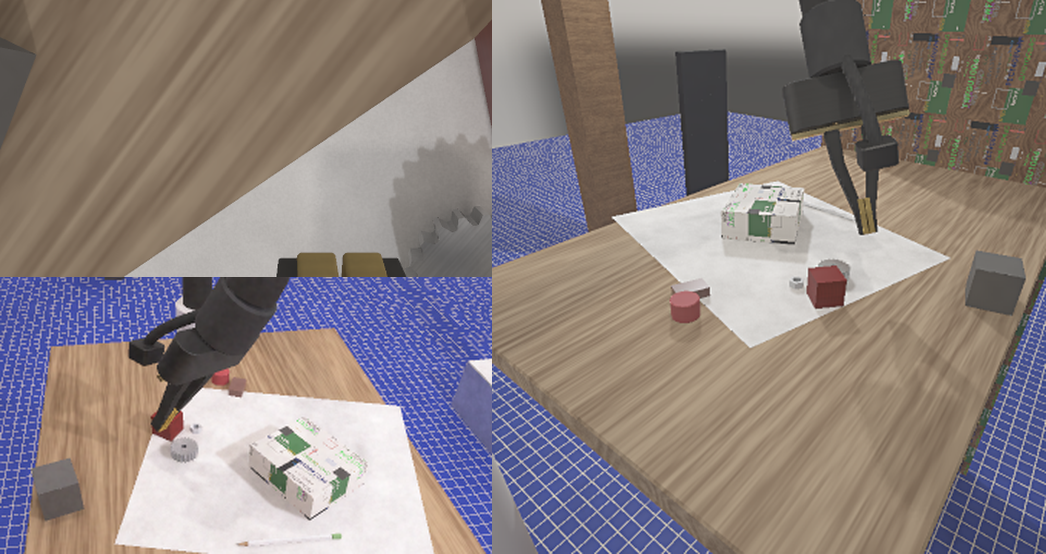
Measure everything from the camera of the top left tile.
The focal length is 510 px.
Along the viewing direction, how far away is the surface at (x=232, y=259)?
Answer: 16.0cm.
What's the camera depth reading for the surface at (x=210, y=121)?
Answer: 16.2cm.
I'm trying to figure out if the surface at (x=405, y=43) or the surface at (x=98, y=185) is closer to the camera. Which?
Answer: The surface at (x=405, y=43).
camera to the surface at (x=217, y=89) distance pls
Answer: 16.1cm.
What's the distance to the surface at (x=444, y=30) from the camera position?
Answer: 14.2cm.
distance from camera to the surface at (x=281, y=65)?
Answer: 15.5cm.
